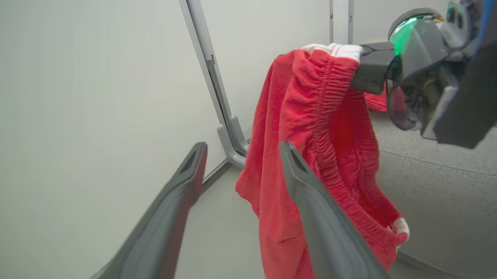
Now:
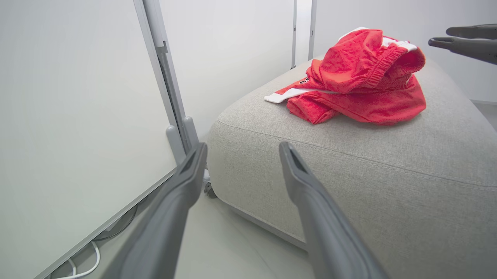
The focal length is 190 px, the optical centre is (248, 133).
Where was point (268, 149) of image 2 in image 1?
hidden
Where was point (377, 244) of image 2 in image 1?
hidden
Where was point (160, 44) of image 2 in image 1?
[209, 58]
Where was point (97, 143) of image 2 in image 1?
[169, 142]
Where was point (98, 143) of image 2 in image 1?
[170, 142]
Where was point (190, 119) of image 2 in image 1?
[235, 117]
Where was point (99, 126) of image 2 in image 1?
[170, 128]
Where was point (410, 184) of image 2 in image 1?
[423, 173]
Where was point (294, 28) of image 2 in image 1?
[331, 16]
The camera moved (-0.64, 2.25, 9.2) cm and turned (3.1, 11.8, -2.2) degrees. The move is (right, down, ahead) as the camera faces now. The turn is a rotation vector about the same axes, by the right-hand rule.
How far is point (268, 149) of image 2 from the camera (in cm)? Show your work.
In image 1: hidden, so can't triangulate
Depth by eye: about 35.5 cm
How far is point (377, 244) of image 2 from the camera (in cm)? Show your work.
In image 1: hidden, so can't triangulate
Depth by eye: about 28.6 cm
